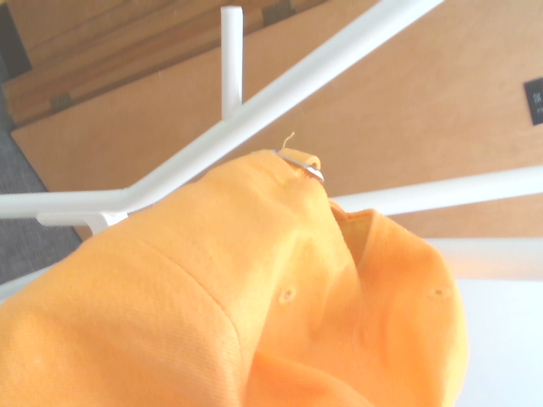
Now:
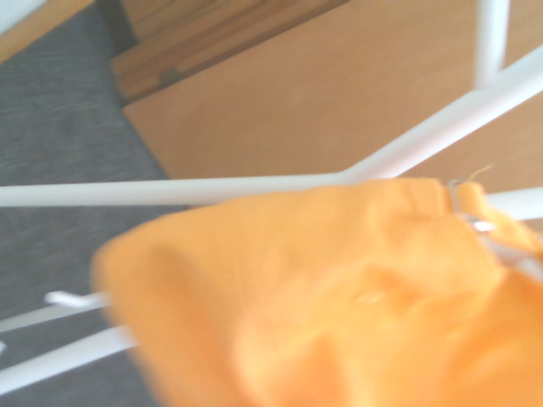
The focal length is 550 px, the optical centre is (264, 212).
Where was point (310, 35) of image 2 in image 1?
[200, 73]
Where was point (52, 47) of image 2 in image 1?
out of view
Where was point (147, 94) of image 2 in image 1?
[38, 120]
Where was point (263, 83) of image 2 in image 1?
[155, 114]
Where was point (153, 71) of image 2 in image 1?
[44, 97]
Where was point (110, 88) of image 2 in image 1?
out of view
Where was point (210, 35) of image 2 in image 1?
[104, 66]
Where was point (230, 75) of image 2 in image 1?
[123, 106]
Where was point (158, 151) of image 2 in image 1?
[48, 177]
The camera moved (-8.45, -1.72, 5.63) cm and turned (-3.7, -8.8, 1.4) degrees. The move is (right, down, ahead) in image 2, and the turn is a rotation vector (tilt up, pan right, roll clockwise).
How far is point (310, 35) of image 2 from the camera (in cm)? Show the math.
In image 1: (200, 73)
Lens distortion: small
With the camera's turn undone = (200, 73) rotated by (3.7, 8.8, -1.4) degrees = (281, 36)
Shift in x = 281 − 310 = -29 px
Pixels from centre = 281 − 264 = 17 px
Depth = (focal length × move right − pixels from centre × move ahead) ÷ shift = (550 × (-8.45) − 17 × 5.63) ÷ (-29) = (-4647.5 − 95.71) ÷ (-29) = -4743.21 ÷ (-29) = 163.6 cm
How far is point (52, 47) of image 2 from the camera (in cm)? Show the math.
In image 1: out of view, so can't triangulate
Estimated depth ≈ 185.4 cm
